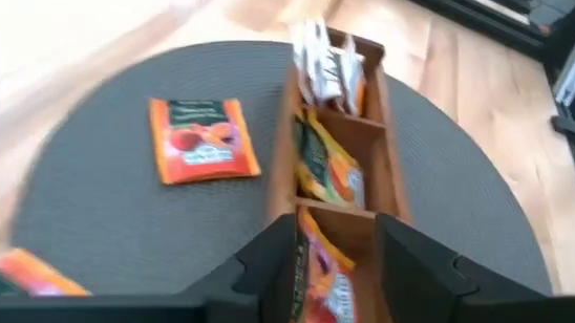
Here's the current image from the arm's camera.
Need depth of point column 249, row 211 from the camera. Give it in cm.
22.3 cm

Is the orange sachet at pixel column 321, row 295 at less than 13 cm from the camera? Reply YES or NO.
NO

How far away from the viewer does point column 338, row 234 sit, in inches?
7.7 in

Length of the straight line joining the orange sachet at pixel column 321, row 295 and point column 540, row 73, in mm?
543 mm

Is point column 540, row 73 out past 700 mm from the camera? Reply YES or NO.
NO

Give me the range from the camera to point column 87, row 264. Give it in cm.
18.0 cm

